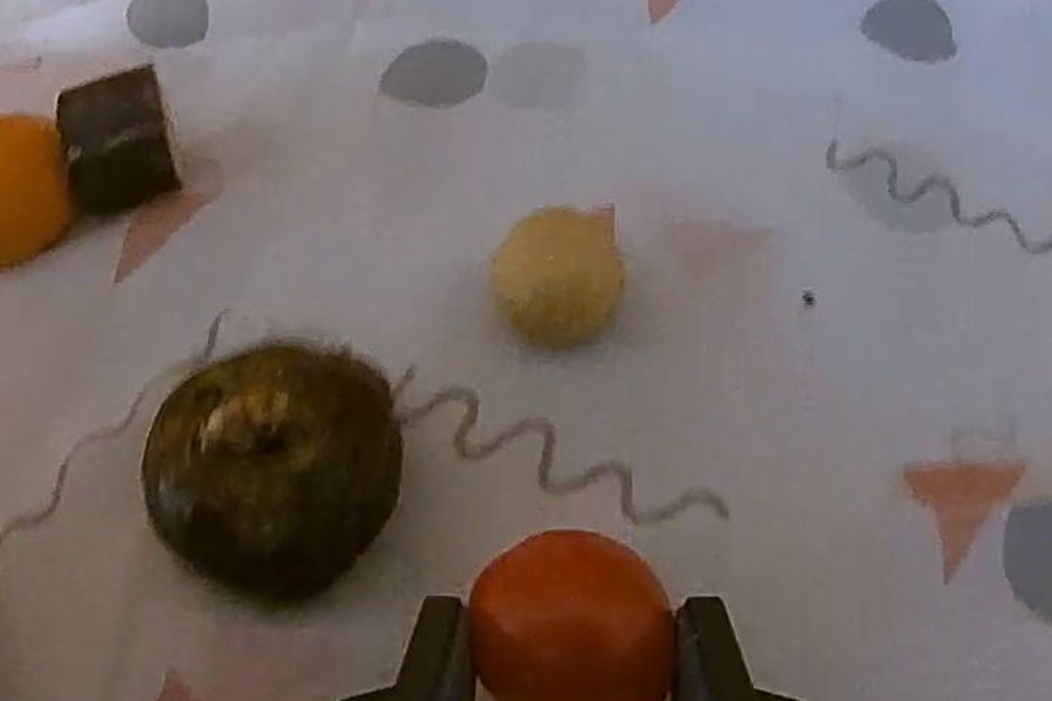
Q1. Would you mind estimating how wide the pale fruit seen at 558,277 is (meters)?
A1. It measures about 0.025 m.

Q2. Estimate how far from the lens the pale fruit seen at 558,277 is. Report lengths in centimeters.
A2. 16.6 cm, roughly.

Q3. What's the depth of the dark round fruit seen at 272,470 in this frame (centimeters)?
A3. 13.2 cm.

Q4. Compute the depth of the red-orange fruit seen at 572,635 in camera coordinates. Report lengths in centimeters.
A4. About 11.2 cm from the camera.

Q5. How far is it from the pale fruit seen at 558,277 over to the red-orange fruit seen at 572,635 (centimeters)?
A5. approx 7.5 cm

